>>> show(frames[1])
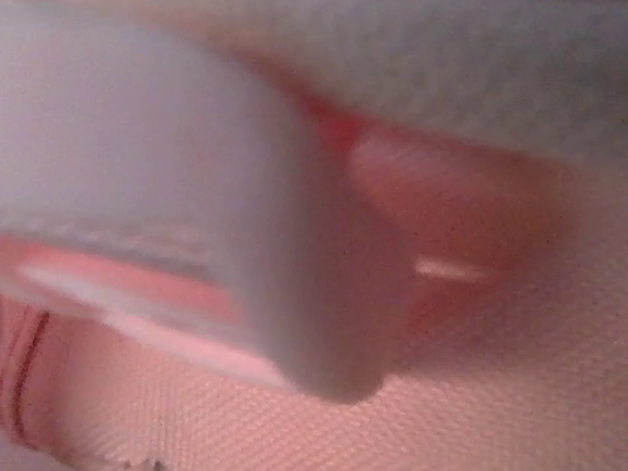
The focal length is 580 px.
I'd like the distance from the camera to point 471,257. 67 mm.
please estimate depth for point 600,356 60 mm.
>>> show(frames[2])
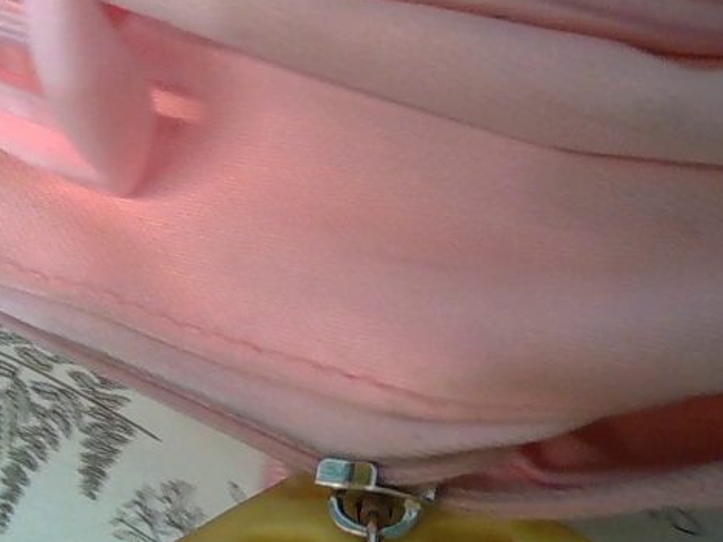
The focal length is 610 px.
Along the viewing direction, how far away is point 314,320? 66 mm.
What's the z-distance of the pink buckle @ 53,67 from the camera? 61 mm.
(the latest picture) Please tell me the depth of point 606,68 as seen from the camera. 55 mm.
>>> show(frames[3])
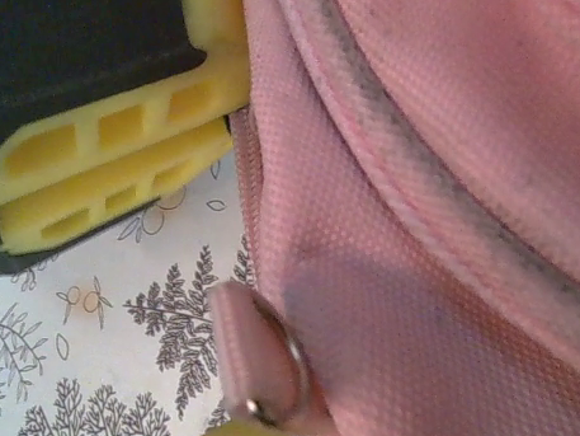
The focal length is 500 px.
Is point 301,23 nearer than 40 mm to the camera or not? Nope.
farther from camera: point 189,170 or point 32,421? Point 32,421.
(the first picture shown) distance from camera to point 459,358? 65 mm.
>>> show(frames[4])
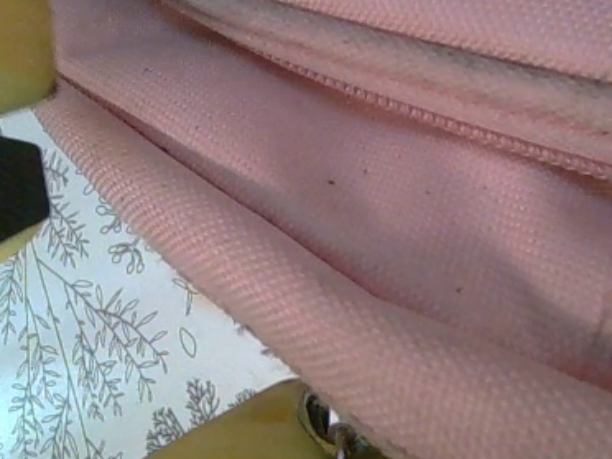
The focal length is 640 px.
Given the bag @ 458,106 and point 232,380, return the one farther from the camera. Point 232,380.
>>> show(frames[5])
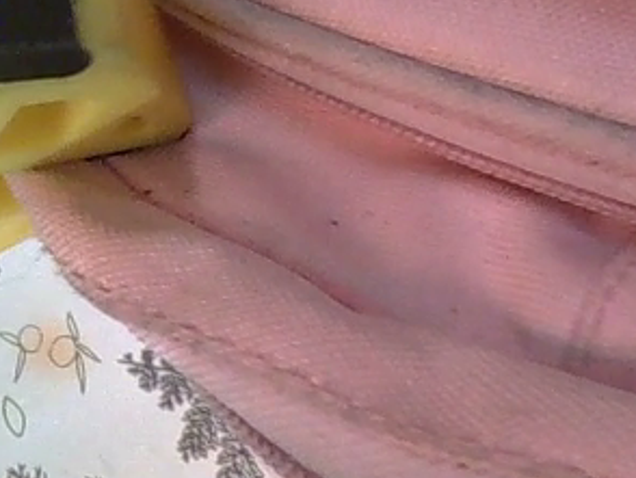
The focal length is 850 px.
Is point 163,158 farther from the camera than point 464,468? Yep.
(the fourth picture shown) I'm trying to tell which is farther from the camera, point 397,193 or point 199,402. Point 199,402.
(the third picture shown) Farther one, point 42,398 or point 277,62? Point 42,398.
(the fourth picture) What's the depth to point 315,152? 78 mm.
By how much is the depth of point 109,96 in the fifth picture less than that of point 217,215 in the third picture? 64 mm.
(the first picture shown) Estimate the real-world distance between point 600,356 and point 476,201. 22 mm.
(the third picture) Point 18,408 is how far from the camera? 163 mm.
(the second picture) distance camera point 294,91 66 mm.
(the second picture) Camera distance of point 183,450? 116 mm.
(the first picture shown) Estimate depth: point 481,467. 60 mm.
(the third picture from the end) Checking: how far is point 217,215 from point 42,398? 83 mm.
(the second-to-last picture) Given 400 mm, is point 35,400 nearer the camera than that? Yep.
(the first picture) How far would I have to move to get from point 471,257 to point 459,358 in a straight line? 12 mm.
